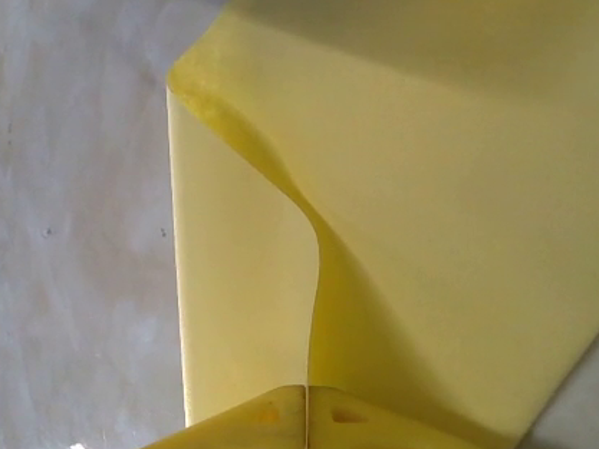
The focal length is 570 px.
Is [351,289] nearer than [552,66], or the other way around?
[552,66]

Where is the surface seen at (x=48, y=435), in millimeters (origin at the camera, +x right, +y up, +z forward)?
(-80, -67, 181)

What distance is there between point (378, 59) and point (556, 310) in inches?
1.96

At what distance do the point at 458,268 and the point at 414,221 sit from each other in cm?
1.1

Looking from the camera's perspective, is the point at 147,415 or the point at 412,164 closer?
the point at 412,164

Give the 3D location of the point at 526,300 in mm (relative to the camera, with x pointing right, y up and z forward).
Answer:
(31, -10, 77)

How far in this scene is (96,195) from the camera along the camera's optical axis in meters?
0.166

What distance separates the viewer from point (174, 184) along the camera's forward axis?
136mm

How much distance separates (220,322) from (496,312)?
0.202 feet

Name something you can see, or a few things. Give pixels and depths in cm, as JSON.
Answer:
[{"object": "yellow sheet", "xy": [487, 184], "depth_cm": 8.1}]

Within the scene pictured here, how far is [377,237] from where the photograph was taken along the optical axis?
3.71 inches

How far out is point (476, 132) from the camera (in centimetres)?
8.3

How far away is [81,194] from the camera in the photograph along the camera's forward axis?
17.3 centimetres

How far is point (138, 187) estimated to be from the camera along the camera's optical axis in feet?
0.491

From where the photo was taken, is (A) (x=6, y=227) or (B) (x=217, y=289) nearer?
(B) (x=217, y=289)

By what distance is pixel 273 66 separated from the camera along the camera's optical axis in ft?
0.375

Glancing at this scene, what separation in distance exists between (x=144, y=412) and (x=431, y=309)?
0.288 feet

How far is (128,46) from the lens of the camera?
0.157 metres
